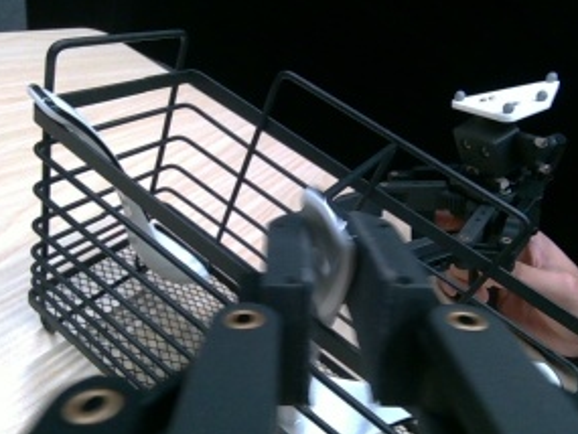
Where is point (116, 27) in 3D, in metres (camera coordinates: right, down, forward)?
(-0.567, -0.624, 1.435)

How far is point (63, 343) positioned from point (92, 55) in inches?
13.56

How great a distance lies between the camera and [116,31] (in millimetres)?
1448

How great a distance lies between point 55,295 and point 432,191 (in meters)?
0.24

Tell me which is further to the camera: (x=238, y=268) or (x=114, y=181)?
(x=114, y=181)

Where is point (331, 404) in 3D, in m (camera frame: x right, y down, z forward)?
(0.021, 0.092, 0.214)

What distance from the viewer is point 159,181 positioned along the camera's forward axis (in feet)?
1.10

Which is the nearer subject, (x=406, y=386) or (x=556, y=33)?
(x=406, y=386)

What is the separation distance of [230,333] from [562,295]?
0.874 feet

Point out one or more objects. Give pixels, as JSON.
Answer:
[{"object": "basket", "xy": [112, 311]}]

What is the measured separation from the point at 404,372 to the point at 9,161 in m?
0.31

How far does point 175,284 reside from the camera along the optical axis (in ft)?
0.87

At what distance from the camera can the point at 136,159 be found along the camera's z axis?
0.35 m

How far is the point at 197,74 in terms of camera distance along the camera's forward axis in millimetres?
194

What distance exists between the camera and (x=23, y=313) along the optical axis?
21.9 centimetres

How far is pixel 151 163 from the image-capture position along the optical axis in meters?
0.35

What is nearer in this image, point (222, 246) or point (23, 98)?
point (222, 246)

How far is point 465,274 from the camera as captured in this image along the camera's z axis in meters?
0.27
